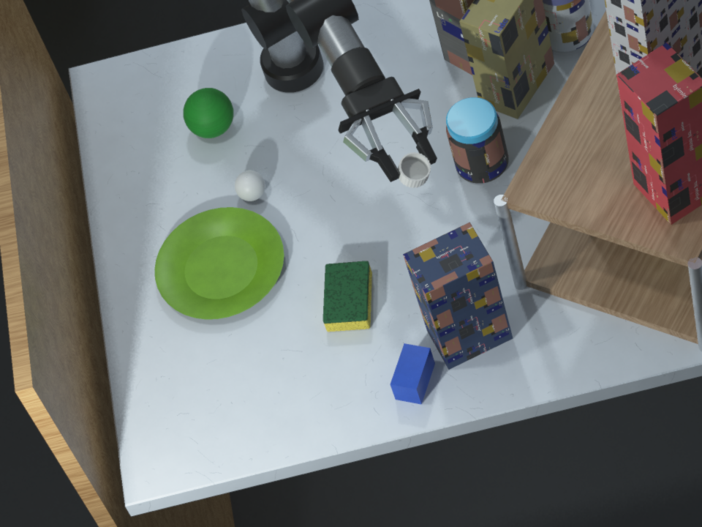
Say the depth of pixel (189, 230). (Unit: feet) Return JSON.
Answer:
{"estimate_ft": 9.9}
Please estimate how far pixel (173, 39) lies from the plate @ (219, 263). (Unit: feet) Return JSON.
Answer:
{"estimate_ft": 5.0}
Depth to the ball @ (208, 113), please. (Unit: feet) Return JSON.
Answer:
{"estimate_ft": 10.1}
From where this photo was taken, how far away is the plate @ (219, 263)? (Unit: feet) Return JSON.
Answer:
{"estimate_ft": 9.9}
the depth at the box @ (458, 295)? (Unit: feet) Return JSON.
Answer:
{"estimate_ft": 9.0}
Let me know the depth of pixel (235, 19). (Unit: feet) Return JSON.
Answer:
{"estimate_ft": 14.6}
